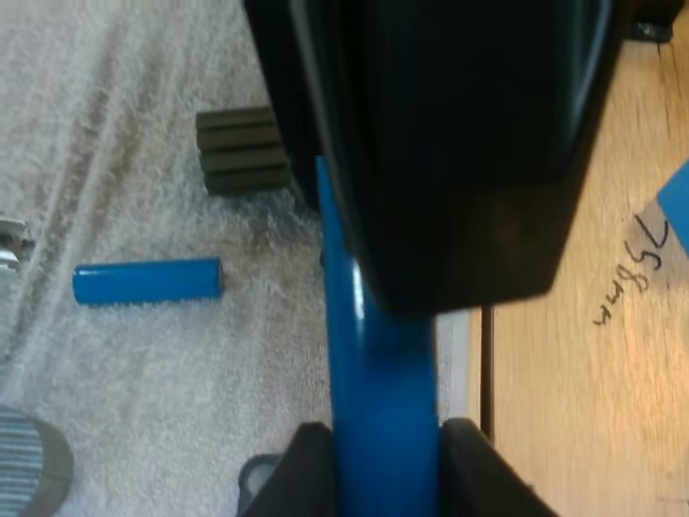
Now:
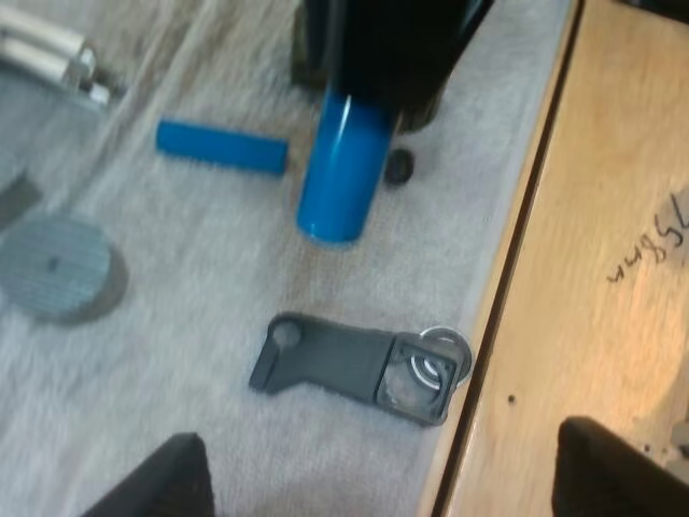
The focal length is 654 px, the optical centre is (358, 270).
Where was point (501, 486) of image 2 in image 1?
out of view
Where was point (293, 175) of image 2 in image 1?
[232, 292]
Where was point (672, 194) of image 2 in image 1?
[635, 215]
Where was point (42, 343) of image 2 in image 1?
out of view
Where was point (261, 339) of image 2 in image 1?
[234, 494]
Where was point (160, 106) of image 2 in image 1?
[75, 250]
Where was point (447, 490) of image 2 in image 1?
out of view
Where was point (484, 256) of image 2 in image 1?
[460, 331]
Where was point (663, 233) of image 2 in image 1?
[638, 258]
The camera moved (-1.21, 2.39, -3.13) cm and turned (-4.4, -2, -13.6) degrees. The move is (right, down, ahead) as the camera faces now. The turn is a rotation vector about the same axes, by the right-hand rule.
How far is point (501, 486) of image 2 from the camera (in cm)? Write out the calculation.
In image 1: out of view, so can't triangulate
Depth ~ 30.6 cm
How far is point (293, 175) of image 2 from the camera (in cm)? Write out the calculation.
In image 1: (232, 292)
Lens distortion: small
With the camera's turn undone = (232, 292) rotated by (4.4, 2, 13.6) degrees = (259, 215)
Disparity in y = 215 - 175 = 40 px
Pixels from centre = 215 - 270 = -55 px
Depth = (focal length * move down - pixels from centre * move ahead) / disparity = (654 * 2.39 - (-55) * (-3.13)) / 40 = (1563.06 - 172.15) / 40 = 1390.91 / 40 = 34.8 cm
